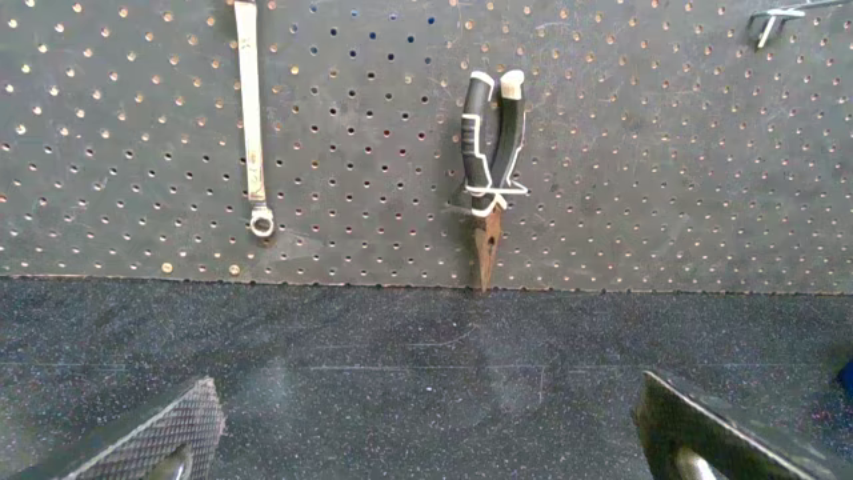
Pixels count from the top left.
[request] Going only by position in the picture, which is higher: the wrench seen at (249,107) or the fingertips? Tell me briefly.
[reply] In the picture, the wrench seen at (249,107) appears higher than the fingertips.
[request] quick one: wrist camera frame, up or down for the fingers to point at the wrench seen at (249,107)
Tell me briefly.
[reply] I'd say up.
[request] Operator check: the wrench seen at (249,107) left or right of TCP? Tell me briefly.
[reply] Left, that's it.
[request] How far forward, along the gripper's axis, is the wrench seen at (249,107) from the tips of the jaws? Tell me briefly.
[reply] About 22.7 centimeters along the axis.
